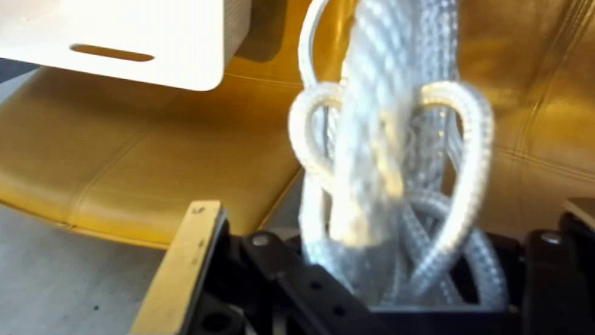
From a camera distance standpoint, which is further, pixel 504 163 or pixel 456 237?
pixel 504 163

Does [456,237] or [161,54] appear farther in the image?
[161,54]

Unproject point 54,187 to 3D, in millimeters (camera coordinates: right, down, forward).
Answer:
(-229, 19, 417)

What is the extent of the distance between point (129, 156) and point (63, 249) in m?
0.195

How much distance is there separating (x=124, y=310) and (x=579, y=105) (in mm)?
562

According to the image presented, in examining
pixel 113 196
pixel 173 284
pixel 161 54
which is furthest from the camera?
pixel 161 54

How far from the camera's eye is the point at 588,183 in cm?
50.6

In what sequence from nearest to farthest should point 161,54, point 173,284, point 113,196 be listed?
point 173,284, point 113,196, point 161,54

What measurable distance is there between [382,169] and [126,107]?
0.468 m

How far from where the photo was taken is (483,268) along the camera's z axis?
0.122 m

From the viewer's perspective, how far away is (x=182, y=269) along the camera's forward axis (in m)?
0.106

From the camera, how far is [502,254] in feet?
0.420

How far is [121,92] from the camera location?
548mm

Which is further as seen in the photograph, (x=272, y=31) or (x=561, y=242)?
(x=272, y=31)

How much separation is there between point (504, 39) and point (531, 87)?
0.214ft

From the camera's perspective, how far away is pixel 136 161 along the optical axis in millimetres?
453

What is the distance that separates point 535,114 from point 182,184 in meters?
0.403

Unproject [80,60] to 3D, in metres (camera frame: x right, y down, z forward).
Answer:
(-0.226, -0.111, 0.458)

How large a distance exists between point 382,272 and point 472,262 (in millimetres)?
25

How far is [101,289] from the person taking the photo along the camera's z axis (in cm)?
52.2

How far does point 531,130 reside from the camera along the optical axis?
0.516m

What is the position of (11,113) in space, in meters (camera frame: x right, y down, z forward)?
(-0.321, -0.060, 0.496)

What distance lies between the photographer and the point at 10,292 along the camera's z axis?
1.649 feet
